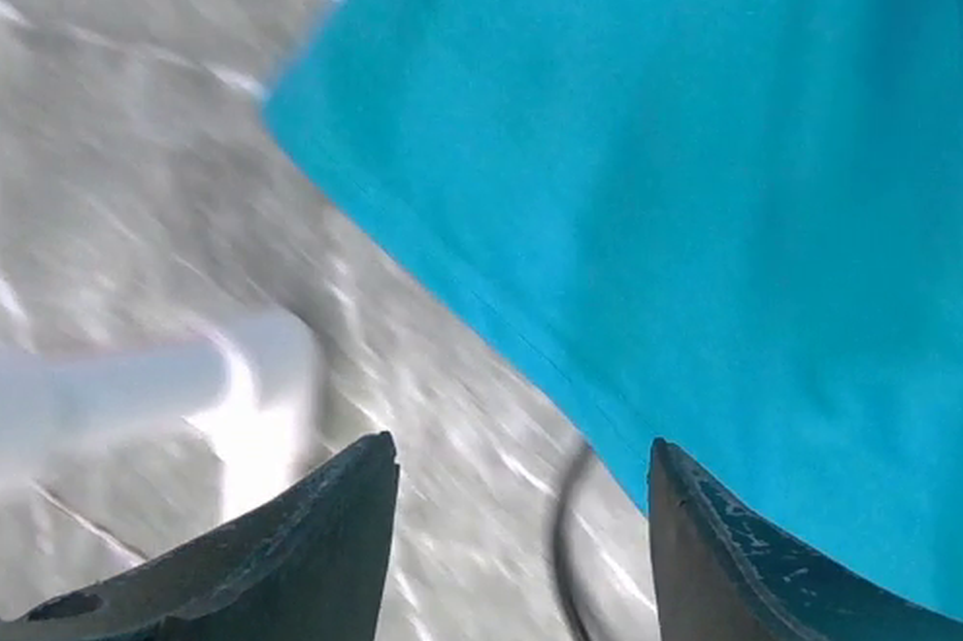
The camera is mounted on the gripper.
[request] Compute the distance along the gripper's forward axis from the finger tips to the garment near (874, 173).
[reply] 10.5 cm
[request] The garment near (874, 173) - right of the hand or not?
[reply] Yes
